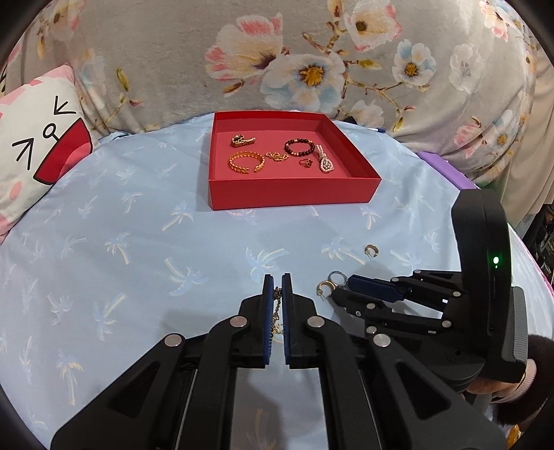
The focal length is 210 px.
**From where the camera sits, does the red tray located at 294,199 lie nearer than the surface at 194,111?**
yes

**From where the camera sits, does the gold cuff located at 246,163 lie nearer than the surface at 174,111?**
yes

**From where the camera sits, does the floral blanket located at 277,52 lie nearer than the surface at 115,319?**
no

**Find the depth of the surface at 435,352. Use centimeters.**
The estimated depth of the surface at 435,352 from the camera is 7.6 centimeters.

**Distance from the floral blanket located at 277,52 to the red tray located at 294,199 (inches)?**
Between the red tray located at 294,199 and the floral blanket located at 277,52, the distance is 15.0 inches.

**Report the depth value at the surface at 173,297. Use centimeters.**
The range from the camera to the surface at 173,297 is 17.1 centimeters.

